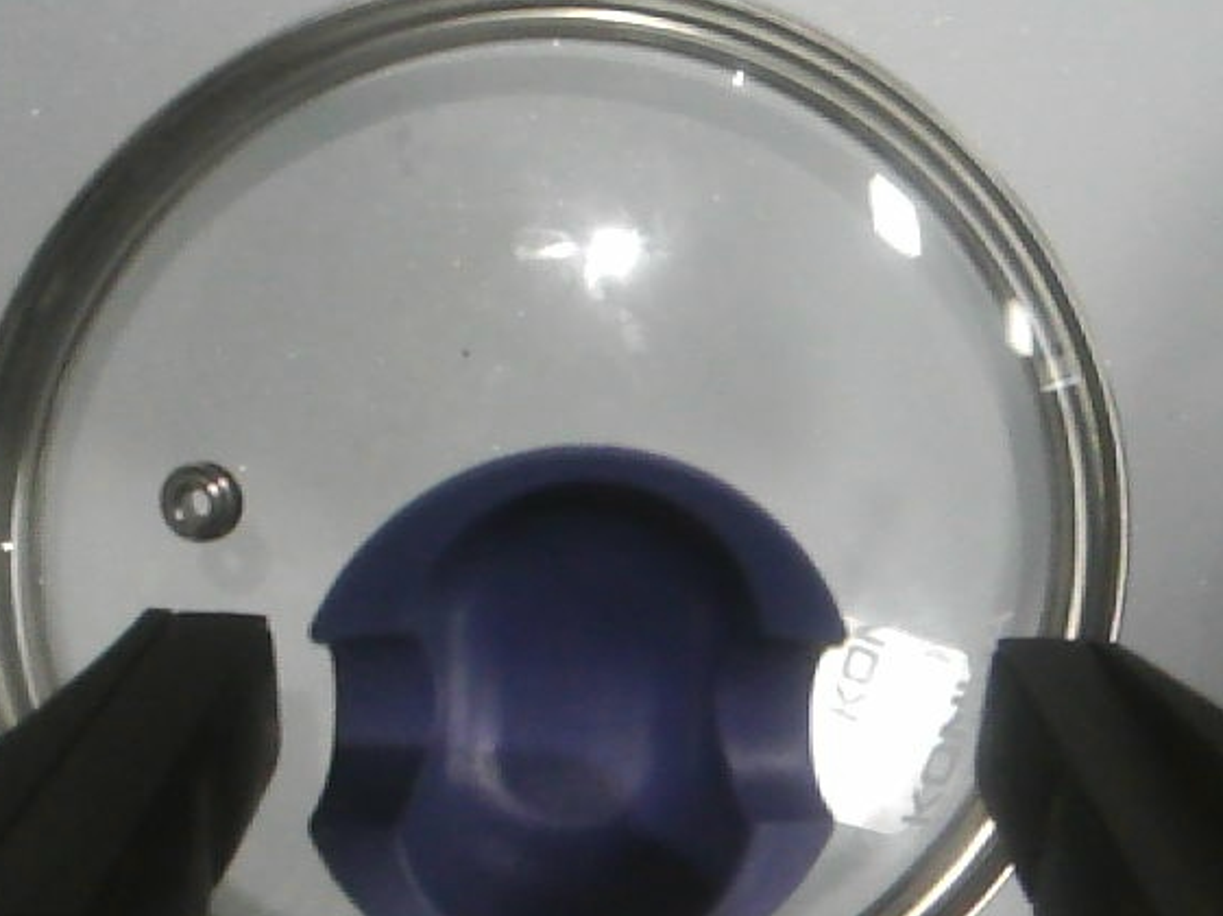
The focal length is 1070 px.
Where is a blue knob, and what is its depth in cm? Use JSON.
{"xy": [578, 716], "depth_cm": 12.5}
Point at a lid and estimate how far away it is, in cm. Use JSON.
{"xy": [591, 304], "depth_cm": 16.6}
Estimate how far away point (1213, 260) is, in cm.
17.5
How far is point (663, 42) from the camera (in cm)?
15.9
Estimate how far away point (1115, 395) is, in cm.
17.7
